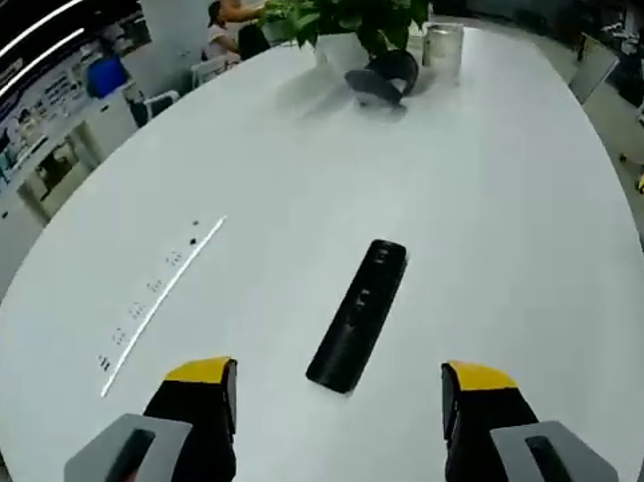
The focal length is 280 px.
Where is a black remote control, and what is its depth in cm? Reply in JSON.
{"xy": [358, 314], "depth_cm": 23.6}
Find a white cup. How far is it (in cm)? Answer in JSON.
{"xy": [442, 44], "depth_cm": 53.0}
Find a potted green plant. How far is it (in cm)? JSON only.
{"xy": [362, 2], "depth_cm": 41.5}
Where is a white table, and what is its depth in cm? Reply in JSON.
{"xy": [503, 186], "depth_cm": 32.8}
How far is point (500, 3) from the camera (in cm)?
357.6
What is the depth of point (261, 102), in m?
0.592
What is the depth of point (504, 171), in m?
0.346
